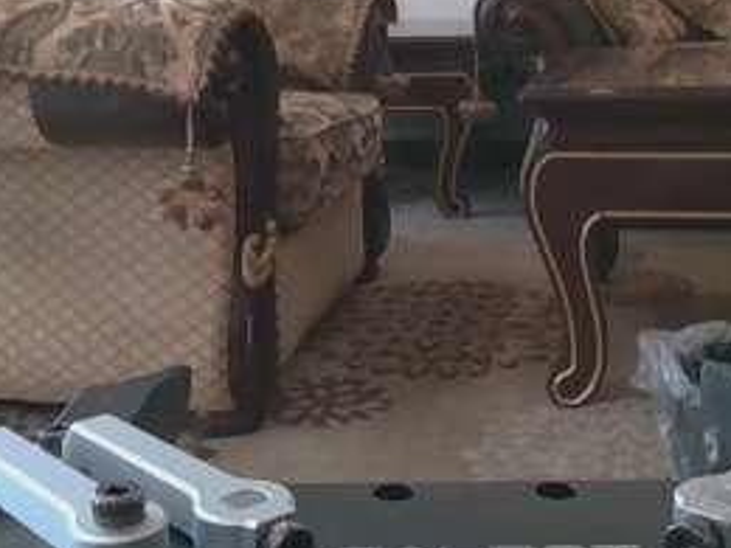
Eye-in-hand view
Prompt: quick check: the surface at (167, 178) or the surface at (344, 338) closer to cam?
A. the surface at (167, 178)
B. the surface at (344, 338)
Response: A.

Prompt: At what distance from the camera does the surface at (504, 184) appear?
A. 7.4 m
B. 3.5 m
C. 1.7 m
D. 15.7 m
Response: B.

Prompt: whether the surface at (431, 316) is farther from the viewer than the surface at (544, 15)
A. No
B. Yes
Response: A.

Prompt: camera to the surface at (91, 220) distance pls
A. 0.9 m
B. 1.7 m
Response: B.

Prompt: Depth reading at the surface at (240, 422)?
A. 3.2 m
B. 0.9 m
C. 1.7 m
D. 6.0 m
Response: C.

